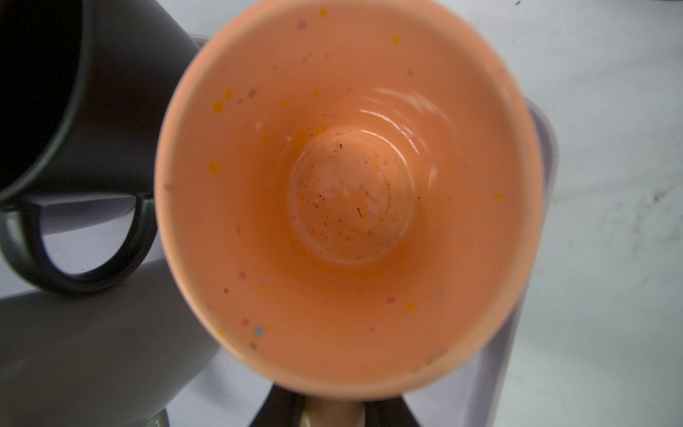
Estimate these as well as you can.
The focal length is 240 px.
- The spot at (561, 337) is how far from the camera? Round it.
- 14 cm.
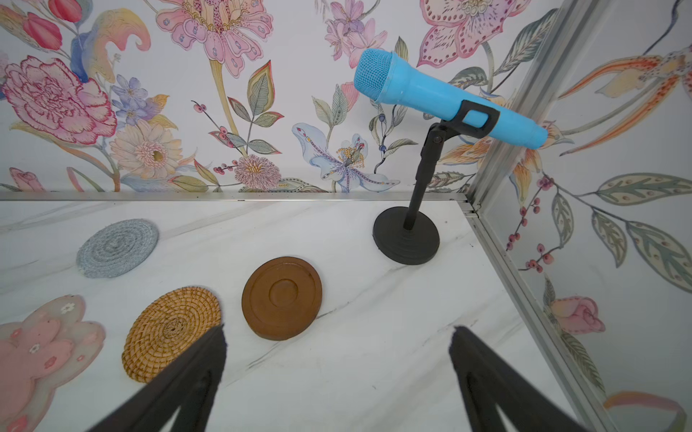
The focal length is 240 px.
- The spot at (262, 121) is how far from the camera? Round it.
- 42 cm.
